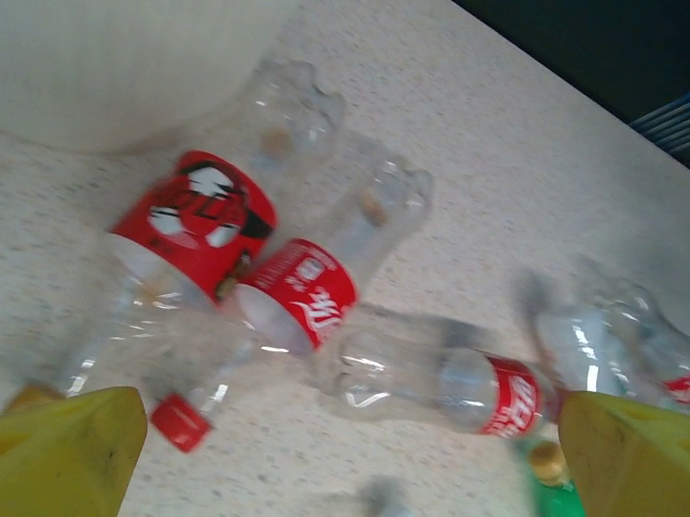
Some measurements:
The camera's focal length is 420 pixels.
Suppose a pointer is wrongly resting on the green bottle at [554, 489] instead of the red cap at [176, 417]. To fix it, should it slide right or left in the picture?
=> left
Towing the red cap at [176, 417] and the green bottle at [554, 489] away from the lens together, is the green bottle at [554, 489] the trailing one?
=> no
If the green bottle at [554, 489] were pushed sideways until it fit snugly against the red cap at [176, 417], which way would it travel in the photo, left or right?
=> left
